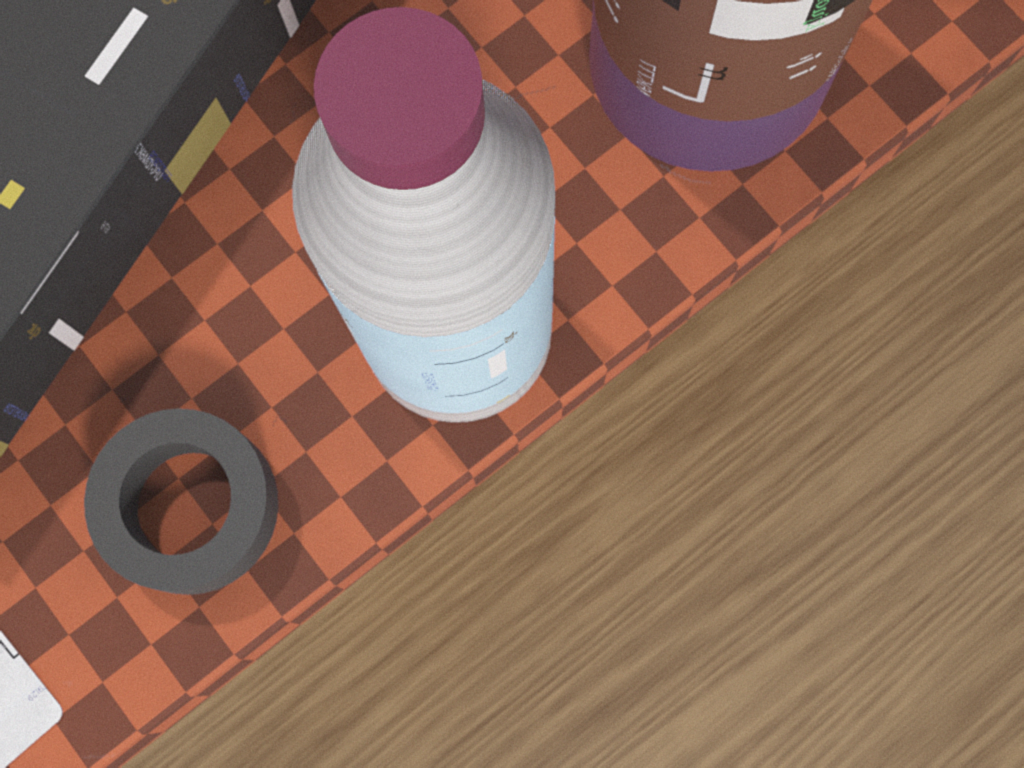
the bottle seen at [429, 215] distance to camera ... 0.271m
depth of the spot at [712, 237] ... 0.429m
the spot at [384, 323] vs the spot at [482, 583] closest ... the spot at [384, 323]
the spot at [519, 189] distance from lens ... 0.285m
